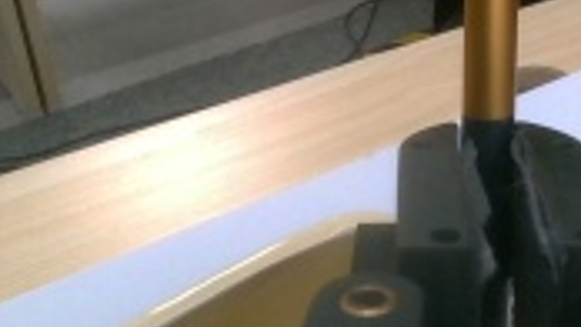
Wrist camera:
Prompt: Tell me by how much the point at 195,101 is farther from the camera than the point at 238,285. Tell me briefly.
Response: 145 centimeters.

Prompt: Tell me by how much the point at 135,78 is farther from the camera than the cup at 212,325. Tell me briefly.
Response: 150 centimeters.

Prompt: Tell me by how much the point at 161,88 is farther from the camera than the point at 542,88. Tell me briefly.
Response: 124 centimeters.

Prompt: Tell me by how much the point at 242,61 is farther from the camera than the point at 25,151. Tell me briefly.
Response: 25 centimeters.

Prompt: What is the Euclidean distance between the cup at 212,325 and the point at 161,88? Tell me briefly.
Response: About 152 centimeters.

